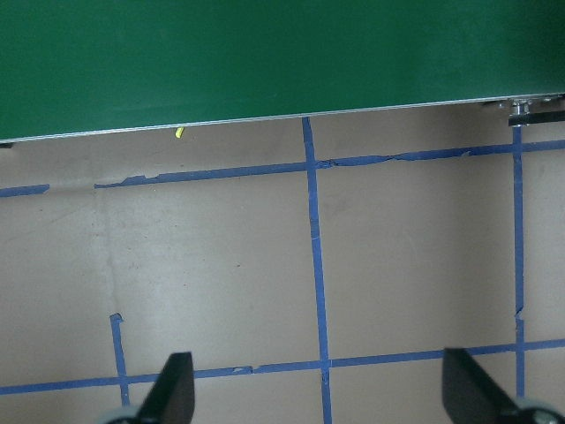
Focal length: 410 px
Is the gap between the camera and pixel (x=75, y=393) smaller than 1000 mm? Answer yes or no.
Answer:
yes
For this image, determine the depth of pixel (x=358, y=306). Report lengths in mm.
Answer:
The depth is 490 mm.
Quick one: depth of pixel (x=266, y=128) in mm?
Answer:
466 mm from the camera.
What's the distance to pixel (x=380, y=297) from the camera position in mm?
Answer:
Around 489 mm.
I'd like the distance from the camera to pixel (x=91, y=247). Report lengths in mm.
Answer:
Estimated at 479 mm.
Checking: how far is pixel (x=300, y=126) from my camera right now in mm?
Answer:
466 mm from the camera.
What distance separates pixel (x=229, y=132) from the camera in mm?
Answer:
Its depth is about 466 mm.
